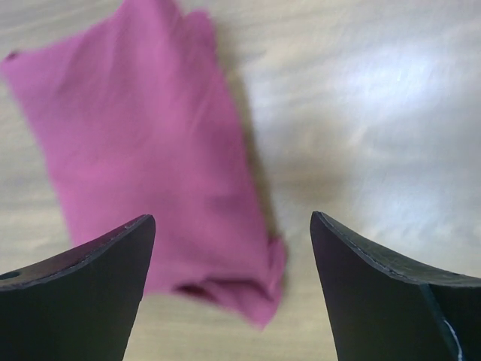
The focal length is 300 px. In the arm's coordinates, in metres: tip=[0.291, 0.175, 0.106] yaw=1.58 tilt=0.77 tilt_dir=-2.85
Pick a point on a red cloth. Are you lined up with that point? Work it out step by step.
Red cloth: at (125, 101)
Going straight down, the gripper lands at: (263, 193)
Gap right in the picture ≈ -0.102 m
Gap up in the picture ≈ 0.070 m
Picture right, in the arm's axes = (cos(yaw), sin(yaw)) = (cos(1.58), sin(1.58)) = (-0.009, 1.000)
Picture up, in the arm's axes = (-sin(yaw), cos(yaw)) = (-1.000, -0.009)
Move = gap right × picture right + gap up × picture up = -0.102 × (-0.009, 1.000) + 0.070 × (-1.000, -0.009) = (-0.069, -0.103) m
Goal = tip + move = (0.291, 0.175) + (-0.069, -0.103) = (0.222, 0.072) m
Length of the move = √((-0.069)² + (-0.103)²) = 0.124 m
Lined up (within 0.02 m)? 0.124 ≥ 0.02, so no
